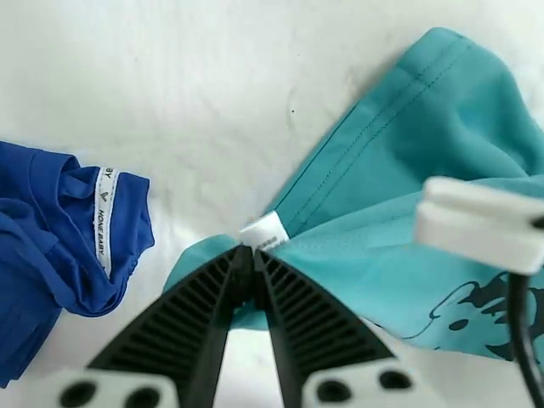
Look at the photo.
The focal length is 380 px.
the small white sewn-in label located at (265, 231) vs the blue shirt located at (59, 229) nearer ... the small white sewn-in label
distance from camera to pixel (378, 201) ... 22 cm
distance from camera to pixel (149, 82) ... 22 cm
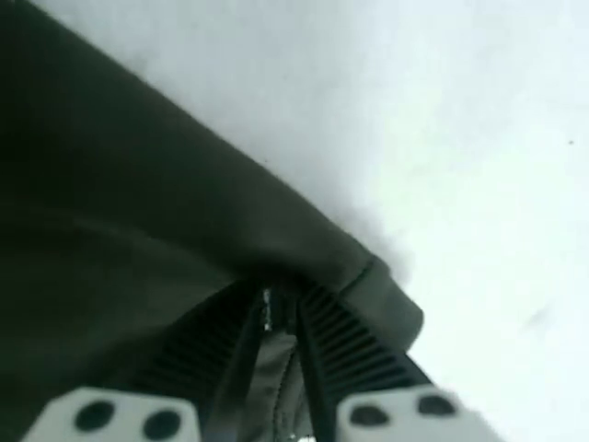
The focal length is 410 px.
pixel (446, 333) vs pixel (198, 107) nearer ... pixel (198, 107)
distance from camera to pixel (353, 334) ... 10 cm
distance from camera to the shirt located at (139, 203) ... 12 cm
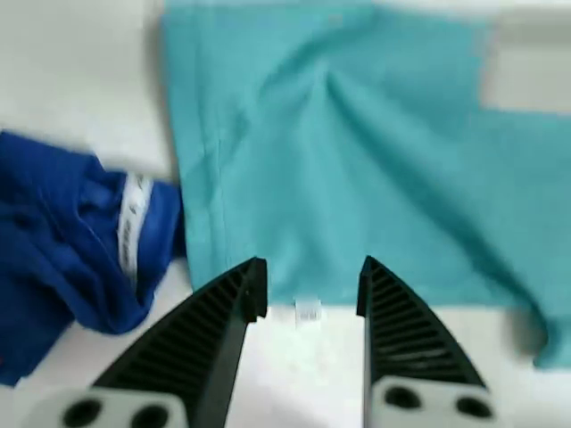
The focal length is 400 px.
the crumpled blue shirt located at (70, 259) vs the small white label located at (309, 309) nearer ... the crumpled blue shirt
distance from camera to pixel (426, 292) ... 22 cm
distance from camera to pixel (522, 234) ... 21 cm
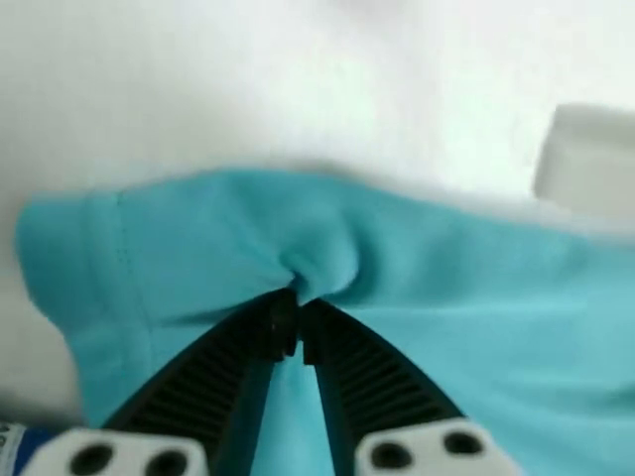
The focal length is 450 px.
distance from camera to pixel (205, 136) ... 13 cm
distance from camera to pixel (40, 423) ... 15 cm
